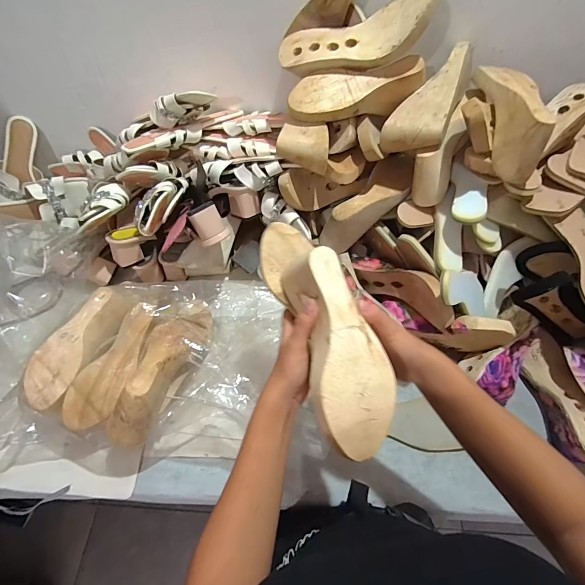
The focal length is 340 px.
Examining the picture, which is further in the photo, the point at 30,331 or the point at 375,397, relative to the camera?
the point at 30,331

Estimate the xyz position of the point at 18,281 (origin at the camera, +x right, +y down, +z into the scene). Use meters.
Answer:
(-0.550, -0.022, 0.690)

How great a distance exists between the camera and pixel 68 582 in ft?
3.472

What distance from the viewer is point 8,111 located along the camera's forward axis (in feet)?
2.537

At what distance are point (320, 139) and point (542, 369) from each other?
1.817ft

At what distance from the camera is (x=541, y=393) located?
1.912 feet

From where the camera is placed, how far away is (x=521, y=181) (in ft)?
1.728

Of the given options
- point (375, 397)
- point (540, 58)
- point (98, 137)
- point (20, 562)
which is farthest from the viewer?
point (20, 562)

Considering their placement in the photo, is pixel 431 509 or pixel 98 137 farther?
pixel 98 137

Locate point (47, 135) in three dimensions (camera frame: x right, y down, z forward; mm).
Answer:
(-577, -370, 811)

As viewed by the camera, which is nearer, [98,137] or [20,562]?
[98,137]

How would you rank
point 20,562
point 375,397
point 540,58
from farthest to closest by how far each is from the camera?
point 20,562 → point 540,58 → point 375,397

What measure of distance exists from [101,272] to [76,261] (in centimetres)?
4.9

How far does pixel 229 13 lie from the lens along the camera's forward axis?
0.610 metres

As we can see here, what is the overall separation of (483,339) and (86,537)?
51.37 inches

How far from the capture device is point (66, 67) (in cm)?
71.7

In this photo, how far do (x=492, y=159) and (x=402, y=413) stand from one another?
0.434 metres

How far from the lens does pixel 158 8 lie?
24.67 inches

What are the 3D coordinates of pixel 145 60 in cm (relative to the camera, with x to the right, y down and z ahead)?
(-29.7, -47.1, 69.8)

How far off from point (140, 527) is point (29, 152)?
113.9 centimetres

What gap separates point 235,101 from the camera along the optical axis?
0.719 m

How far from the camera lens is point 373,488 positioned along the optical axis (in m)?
0.528

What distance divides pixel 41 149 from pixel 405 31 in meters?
0.819
